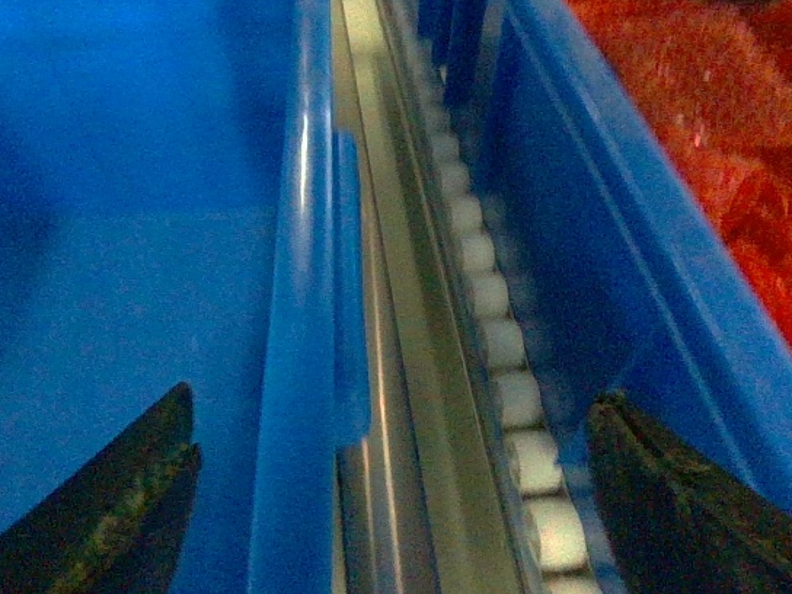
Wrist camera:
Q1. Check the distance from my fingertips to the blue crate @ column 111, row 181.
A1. Approximately 30.1 centimeters.

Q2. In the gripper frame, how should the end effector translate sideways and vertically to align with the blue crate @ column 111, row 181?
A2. Left 14.9 centimeters and down 6.3 centimeters.

